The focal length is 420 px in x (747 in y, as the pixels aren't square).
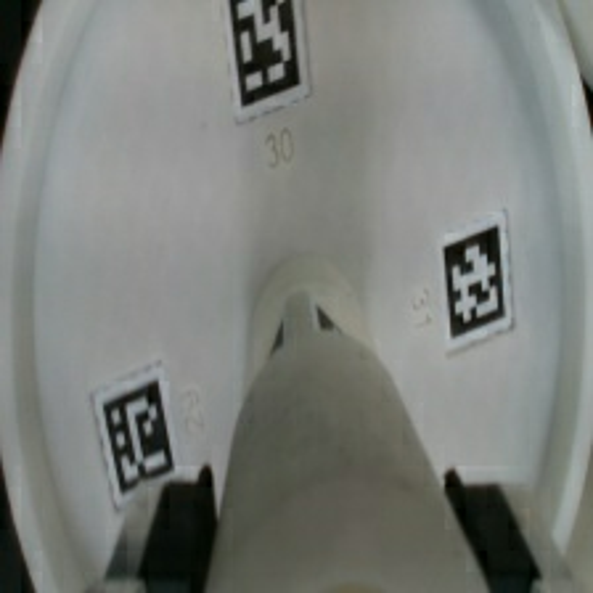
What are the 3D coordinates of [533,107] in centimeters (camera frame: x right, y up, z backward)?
(7.8, 3.5, -14.0)

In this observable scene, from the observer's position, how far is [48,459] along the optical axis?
0.475 ft

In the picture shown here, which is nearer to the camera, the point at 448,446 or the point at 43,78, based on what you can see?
the point at 43,78

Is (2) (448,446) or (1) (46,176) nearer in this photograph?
(1) (46,176)

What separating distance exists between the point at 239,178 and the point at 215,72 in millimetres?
21

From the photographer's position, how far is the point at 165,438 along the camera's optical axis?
0.150 m

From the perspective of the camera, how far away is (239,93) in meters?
0.138

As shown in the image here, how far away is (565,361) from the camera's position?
0.150m

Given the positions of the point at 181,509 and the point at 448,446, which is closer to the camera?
the point at 181,509

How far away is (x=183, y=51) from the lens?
13.6cm

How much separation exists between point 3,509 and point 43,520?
2.5 cm

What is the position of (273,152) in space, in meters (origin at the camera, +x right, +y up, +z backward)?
(-0.009, 0.027, -0.141)

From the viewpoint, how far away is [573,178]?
0.450ft

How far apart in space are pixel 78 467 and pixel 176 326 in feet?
0.147

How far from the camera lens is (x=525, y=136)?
0.468 feet

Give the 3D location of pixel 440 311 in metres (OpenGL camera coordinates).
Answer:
(0.050, -0.004, -0.150)

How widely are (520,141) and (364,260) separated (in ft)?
0.188

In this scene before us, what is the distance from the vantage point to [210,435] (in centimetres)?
15.1

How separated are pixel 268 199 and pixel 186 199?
0.028m

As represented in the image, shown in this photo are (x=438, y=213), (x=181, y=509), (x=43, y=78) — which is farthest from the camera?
(x=438, y=213)

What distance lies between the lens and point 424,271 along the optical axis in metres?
0.148

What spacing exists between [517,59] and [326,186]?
6.6cm

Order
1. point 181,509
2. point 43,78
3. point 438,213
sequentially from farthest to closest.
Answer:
point 438,213 → point 43,78 → point 181,509
